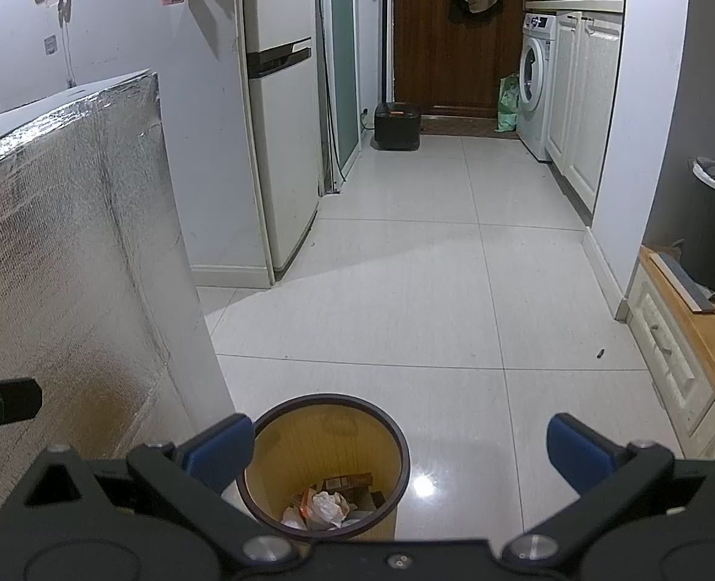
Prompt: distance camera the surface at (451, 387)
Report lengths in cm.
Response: 102.9 cm.

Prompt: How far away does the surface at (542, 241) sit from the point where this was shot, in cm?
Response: 155.7 cm.

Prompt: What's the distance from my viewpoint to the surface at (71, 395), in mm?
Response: 420 mm.

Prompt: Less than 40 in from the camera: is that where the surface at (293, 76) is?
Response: No.

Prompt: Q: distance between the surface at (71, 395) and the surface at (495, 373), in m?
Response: 0.912 m.

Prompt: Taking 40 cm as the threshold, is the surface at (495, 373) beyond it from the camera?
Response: Yes.

